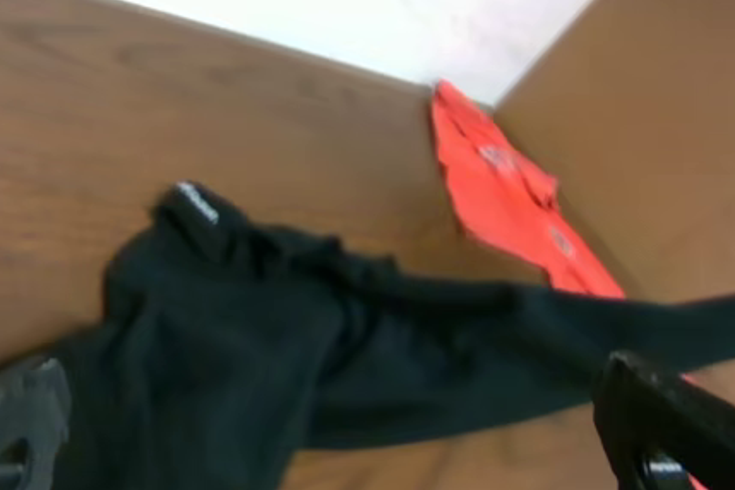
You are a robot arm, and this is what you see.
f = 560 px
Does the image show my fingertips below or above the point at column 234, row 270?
below
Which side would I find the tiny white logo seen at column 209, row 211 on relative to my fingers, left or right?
left
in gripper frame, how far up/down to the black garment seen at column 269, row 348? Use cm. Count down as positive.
19.9
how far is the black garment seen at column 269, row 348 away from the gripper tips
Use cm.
30.5
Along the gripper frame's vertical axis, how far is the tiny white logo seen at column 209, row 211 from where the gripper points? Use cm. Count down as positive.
13.6
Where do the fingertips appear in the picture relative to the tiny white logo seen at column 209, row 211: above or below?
below
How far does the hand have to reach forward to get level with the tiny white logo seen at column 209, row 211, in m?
0.309
